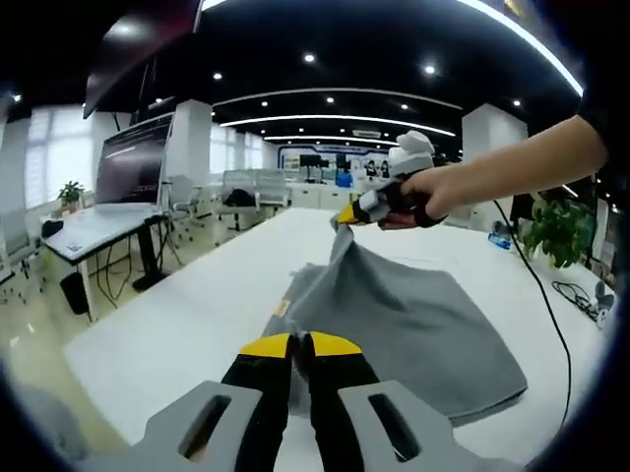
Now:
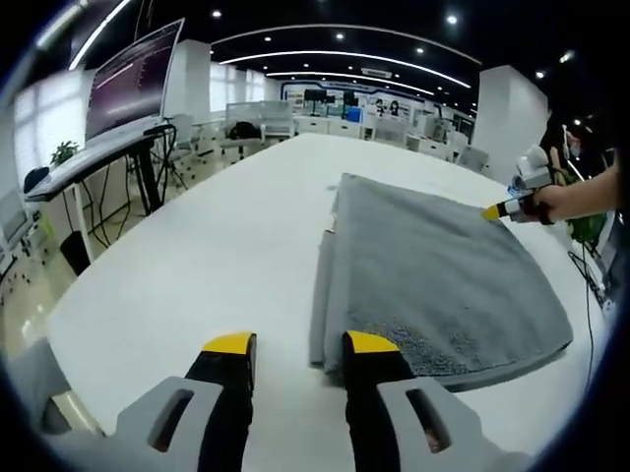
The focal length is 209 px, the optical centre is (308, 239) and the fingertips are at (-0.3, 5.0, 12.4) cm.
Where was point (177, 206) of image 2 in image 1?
[176, 282]
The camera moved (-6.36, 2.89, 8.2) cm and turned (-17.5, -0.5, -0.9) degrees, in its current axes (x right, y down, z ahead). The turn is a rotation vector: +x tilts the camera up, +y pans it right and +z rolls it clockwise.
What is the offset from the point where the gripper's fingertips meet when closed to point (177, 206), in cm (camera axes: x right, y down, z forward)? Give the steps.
Same point in image 1: (176, 282)
Lens distortion: too large to triangulate
Depth ≈ 26.9 cm
Right of the camera ≈ -19.8 cm
Down from the camera ≈ -5.0 cm
From the fingertips = (right, down, depth) - fingertips = (-19.8, -5.0, 26.9) - (-0.3, 5.0, 12.4) = (-19.5, -10.0, 14.5) cm
Would the fingertips close on that exact spot? no
